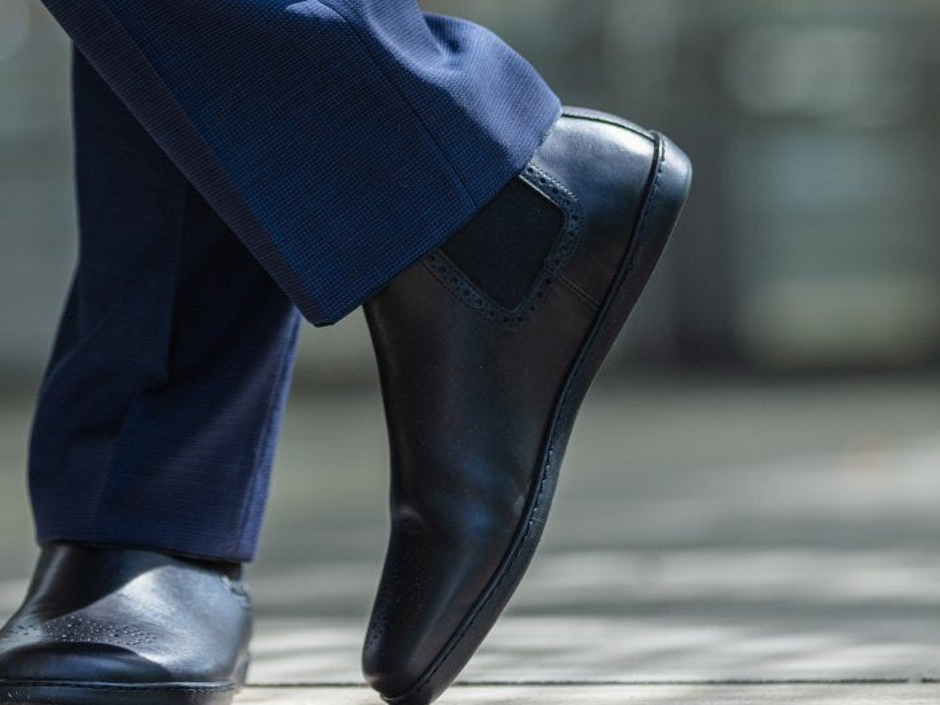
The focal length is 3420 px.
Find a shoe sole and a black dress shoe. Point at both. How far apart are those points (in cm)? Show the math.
Shoe sole: at (570, 404), depth ≈ 149.2 cm
Black dress shoe: at (502, 377), depth ≈ 147.7 cm
Gap in the image plane ≈ 3.3 cm
Depth gap = 149.2 − 147.7 = 1.5 cm
Distance = √(gap in the image plane² + depth gap²) = √(3.3² + 1.5²) = 3.6 cm
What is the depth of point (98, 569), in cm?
155.3
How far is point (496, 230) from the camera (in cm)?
146.5
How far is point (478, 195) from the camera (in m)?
1.45
